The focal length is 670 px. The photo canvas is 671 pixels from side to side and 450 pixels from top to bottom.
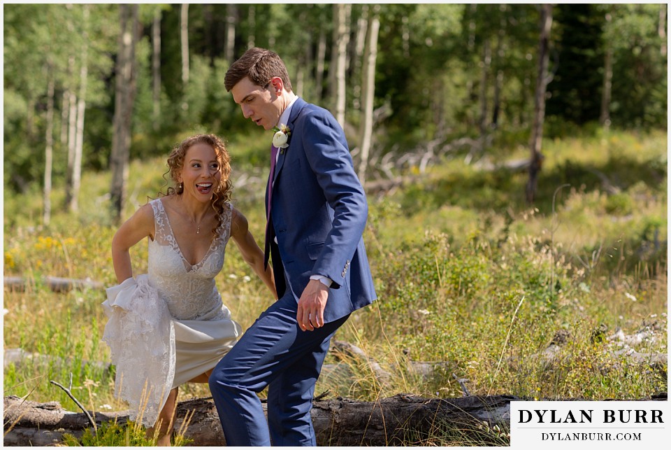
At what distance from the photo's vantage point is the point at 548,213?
49.3 ft

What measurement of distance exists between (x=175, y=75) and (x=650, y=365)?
114 ft

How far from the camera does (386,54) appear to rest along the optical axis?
33.8m

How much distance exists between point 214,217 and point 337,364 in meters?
1.38

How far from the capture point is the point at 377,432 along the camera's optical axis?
139 inches

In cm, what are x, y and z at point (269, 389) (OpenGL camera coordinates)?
(-31, -76, -312)

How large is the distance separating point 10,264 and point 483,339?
19.2ft

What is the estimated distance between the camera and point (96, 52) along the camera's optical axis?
908 inches

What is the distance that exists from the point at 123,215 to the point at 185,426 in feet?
37.2

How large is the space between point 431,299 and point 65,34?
19.2 meters

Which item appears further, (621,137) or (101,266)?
(621,137)

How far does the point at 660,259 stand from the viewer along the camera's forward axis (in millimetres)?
8117

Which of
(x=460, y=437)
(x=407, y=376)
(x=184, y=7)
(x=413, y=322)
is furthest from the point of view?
(x=184, y=7)

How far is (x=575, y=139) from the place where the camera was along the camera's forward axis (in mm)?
22031

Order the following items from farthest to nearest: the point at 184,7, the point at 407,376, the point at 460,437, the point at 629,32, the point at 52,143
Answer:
the point at 184,7 > the point at 52,143 > the point at 629,32 > the point at 407,376 > the point at 460,437

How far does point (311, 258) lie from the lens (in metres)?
2.87

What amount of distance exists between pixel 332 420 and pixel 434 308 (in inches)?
64.4

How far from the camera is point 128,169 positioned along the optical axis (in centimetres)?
2516

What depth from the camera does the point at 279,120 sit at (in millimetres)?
3002

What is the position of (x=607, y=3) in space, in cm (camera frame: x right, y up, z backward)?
(763, 623, -1897)

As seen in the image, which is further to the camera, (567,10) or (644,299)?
(567,10)

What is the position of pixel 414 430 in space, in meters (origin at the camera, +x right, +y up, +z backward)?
(0.41, -1.07, -3.51)

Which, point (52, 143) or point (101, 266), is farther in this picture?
point (52, 143)
